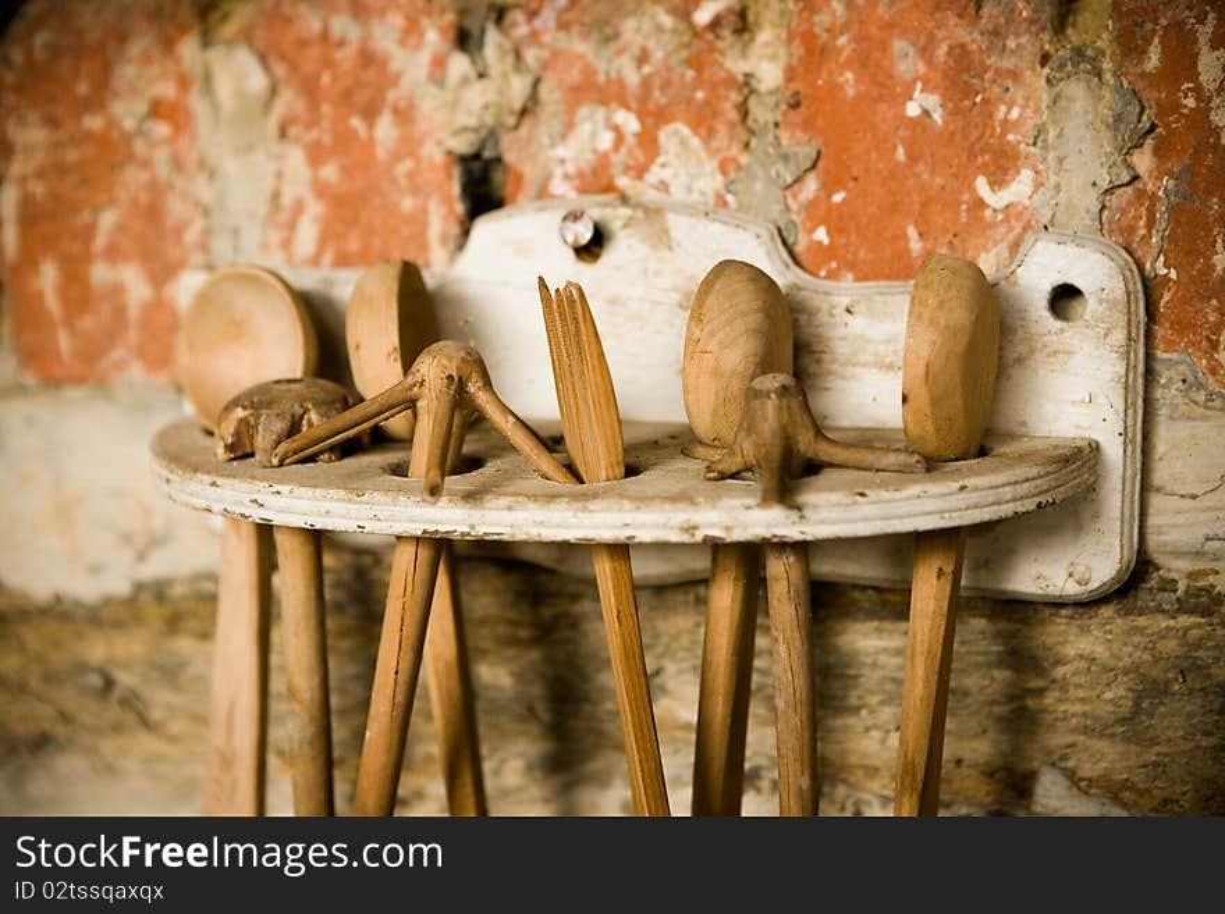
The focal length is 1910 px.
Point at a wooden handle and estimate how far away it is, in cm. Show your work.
Location: (404, 628)
Edge pixels: (370, 811), (433, 398)
Size in pixels = sqrt((433 - 370)**2 + (811 - 398)**2) = 418 px
True size ~ 17.0 cm
Depth = focal length * true size / size in pixels = 1910 * 17.0 / 418 = 77.7 cm
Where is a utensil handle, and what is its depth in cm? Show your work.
Location: (306, 669)
Edge pixels: (295, 527), (315, 814)
Size in pixels = sqrt((315 - 295)**2 + (814 - 527)**2) = 288 px
True size ~ 12.6 cm
Depth = focal length * true size / size in pixels = 1910 * 12.6 / 288 = 83.6 cm
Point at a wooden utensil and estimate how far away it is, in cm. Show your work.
Location: (941, 436)
Edge pixels: (916, 811), (958, 260)
Size in pixels = sqrt((958 - 916)**2 + (811 - 260)**2) = 553 px
True size ~ 21.6 cm
Depth = focal length * true size / size in pixels = 1910 * 21.6 / 553 = 74.6 cm
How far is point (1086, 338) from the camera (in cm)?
80.5
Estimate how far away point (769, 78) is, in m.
0.850
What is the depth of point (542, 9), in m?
0.878
